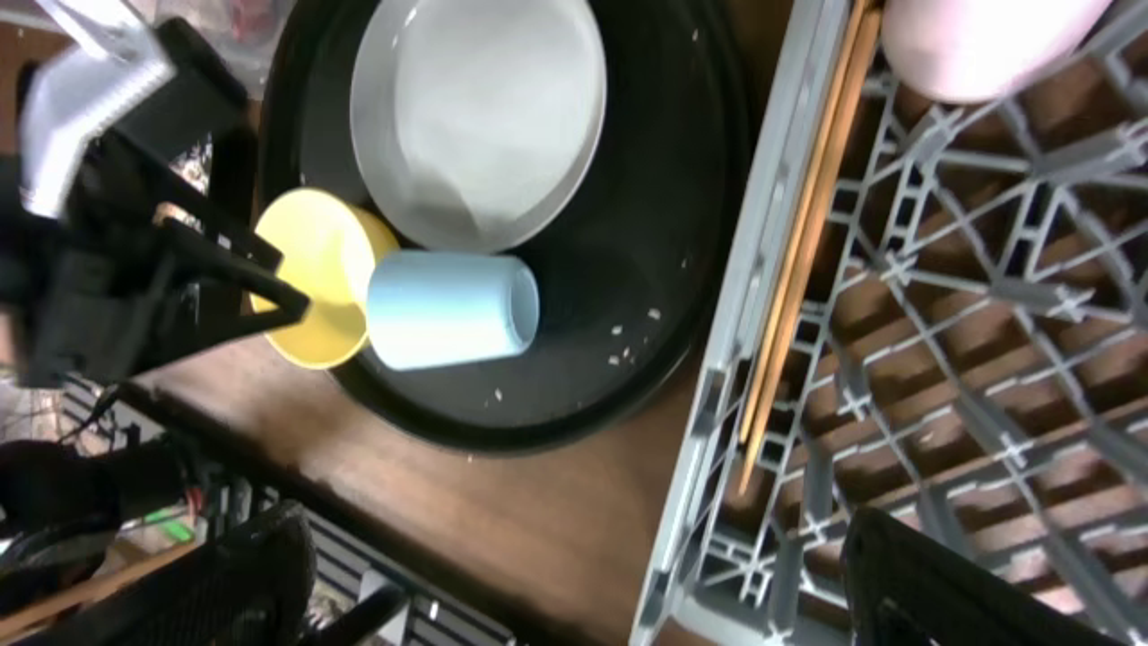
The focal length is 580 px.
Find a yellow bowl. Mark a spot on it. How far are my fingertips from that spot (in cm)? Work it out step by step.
Where the fingertips would meet: at (567, 535), depth ≈ 9.5 cm
Yellow bowl: at (332, 239), depth ≈ 43.6 cm
Ahead = object depth − fingertip depth = 43.6 − 9.5 = 34.1 cm
Right of the fingertips ≈ -17.7 cm
Down from the fingertips ≈ -9.6 cm
Total distance = √(ahead² + right² + down²) = √(34.1² + (-17.7)² + (-9.6)²) = 39.6 cm
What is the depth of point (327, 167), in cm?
43.7
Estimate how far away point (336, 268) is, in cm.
44.2
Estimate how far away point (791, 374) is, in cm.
30.9
